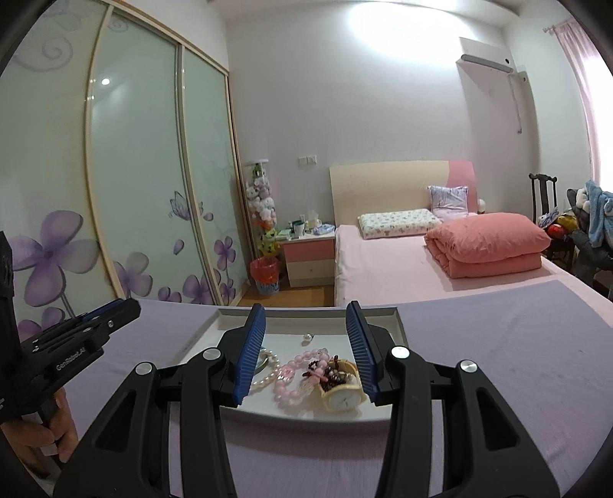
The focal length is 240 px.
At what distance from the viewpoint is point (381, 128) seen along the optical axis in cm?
194.2

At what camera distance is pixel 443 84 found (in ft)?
5.469

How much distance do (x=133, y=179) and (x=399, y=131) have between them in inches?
85.19

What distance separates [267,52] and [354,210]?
192.4 cm

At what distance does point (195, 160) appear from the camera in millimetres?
1508

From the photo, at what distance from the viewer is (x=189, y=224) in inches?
57.82

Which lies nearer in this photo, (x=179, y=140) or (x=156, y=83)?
(x=156, y=83)

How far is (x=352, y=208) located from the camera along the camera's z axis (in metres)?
2.144

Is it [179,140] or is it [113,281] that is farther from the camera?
[179,140]

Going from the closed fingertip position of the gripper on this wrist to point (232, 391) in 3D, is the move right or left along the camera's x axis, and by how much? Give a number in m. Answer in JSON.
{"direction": "left", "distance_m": 0.025}

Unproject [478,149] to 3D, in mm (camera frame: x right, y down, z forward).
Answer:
(1791, -1026, 1810)

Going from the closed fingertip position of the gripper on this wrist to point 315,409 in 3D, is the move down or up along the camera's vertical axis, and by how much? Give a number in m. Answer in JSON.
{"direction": "down", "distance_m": 0.150}

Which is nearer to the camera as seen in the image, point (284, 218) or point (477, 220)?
point (477, 220)

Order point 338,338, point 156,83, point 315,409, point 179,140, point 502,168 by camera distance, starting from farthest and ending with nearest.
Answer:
point 502,168 > point 179,140 > point 156,83 > point 338,338 > point 315,409

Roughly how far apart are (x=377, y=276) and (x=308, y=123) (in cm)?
160.4

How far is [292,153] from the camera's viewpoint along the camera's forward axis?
213.5cm

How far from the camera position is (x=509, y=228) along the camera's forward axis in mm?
910

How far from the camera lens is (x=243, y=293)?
2158mm

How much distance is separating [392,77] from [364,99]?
16.01 inches

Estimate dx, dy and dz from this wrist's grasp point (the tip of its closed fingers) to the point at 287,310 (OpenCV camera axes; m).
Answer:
(-0.033, 0.071, 0.269)

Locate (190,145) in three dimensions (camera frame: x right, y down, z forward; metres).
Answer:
(-0.825, -0.734, 1.425)

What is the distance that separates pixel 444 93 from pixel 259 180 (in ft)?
6.852

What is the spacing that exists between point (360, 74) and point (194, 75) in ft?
4.988

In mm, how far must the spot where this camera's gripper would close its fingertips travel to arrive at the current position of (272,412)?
193

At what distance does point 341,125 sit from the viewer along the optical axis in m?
1.989

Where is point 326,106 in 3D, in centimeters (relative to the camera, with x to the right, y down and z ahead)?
(19.1, -134.8, 195.1)

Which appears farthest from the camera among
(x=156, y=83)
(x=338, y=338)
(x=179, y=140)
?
(x=179, y=140)
